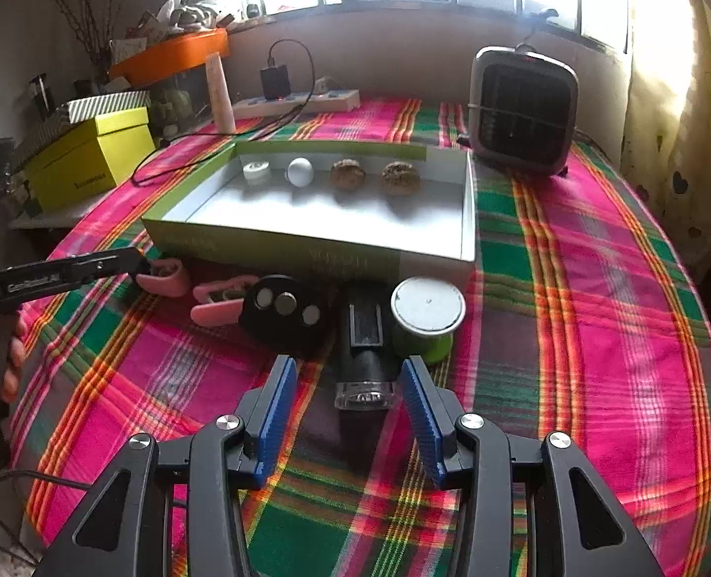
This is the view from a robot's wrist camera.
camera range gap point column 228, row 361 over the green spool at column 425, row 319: 25 millimetres
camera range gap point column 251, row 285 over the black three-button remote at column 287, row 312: 24 millimetres
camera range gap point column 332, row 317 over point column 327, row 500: 63 millimetres
